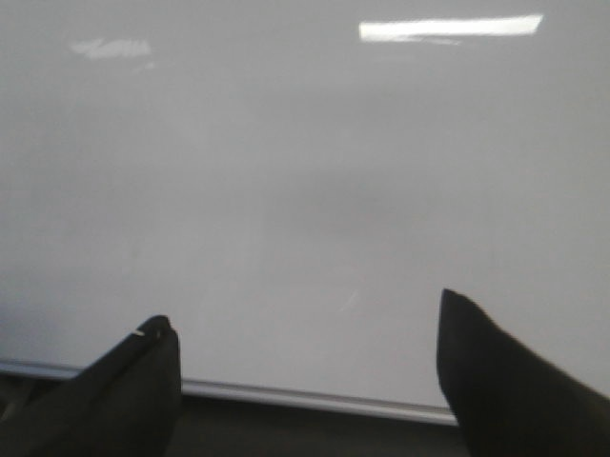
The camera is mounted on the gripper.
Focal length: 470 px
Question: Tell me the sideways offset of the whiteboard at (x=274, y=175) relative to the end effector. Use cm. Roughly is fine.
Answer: Estimate: 3 cm left.

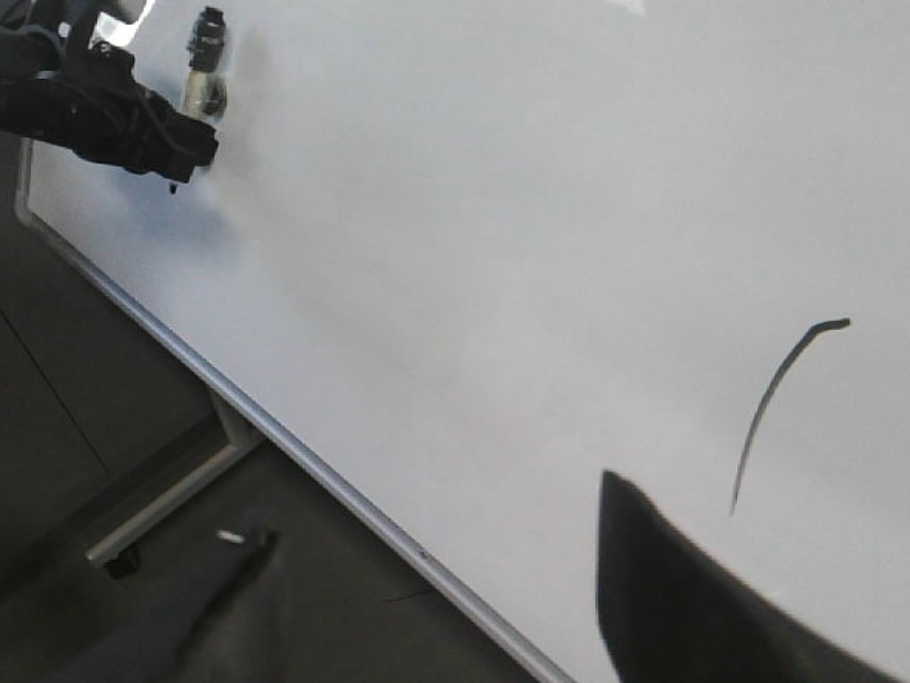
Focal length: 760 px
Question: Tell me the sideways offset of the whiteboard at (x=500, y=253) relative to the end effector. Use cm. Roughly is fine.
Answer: Estimate: 3 cm right.

